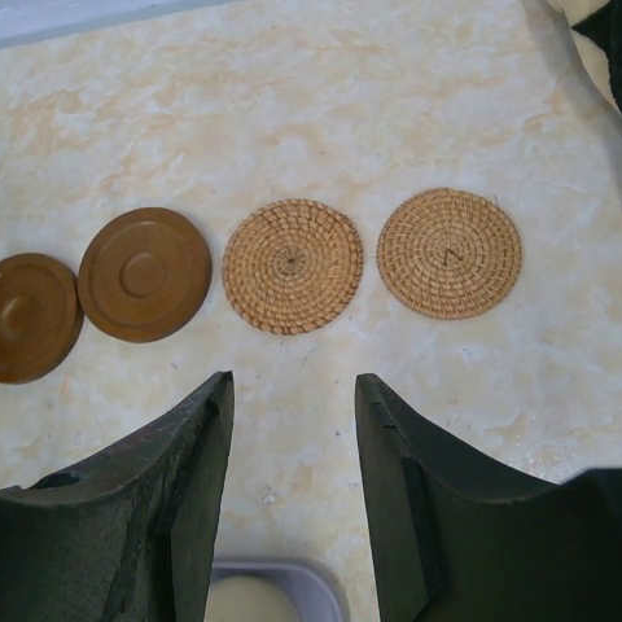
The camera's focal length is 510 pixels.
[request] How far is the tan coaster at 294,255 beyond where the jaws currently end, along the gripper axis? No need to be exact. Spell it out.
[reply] Twenty centimetres
